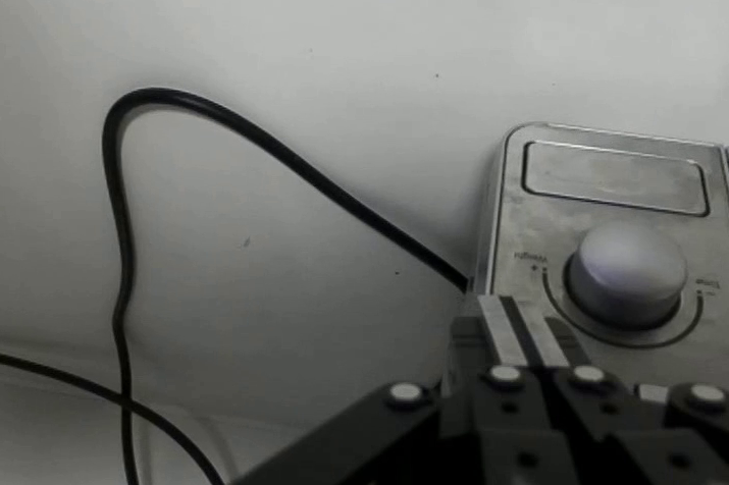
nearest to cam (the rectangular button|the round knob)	the round knob
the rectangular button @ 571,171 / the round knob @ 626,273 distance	5.6 cm
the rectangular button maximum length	5.9 cm
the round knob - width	3.0 cm
